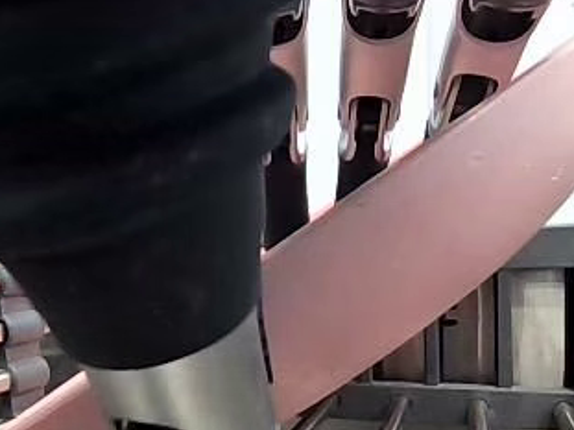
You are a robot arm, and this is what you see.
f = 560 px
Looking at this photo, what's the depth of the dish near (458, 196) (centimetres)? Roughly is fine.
11 centimetres
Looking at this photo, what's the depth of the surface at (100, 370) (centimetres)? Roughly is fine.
6 centimetres
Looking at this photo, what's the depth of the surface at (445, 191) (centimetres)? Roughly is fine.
11 centimetres
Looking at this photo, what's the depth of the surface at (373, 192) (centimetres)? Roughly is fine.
10 centimetres
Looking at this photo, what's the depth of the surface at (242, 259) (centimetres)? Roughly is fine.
7 centimetres
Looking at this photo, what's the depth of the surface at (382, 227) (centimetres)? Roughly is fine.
11 centimetres
